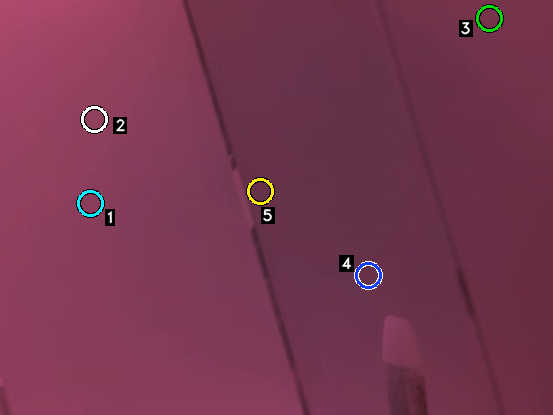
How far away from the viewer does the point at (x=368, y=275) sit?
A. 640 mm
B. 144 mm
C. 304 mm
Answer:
A
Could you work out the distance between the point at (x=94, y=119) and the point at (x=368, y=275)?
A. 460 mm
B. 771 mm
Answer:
A
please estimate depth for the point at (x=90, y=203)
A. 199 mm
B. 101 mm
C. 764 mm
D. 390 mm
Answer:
C
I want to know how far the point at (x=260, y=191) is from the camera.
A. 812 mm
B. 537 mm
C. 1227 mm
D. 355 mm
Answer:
A
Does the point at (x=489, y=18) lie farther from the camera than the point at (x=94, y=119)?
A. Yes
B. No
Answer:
B
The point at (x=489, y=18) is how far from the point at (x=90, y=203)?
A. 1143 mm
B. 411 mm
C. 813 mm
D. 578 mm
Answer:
D
